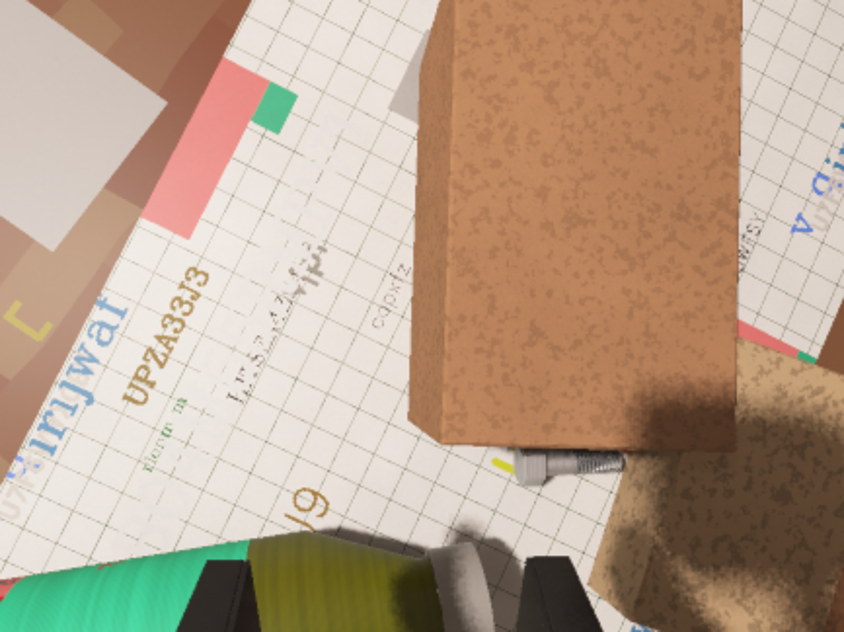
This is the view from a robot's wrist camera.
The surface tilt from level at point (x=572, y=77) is 0 degrees.
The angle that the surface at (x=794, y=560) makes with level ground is 0 degrees.
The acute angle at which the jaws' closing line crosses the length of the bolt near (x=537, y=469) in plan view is 1 degree.
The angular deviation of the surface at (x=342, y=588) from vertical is 43 degrees.
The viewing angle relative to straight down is 9 degrees.
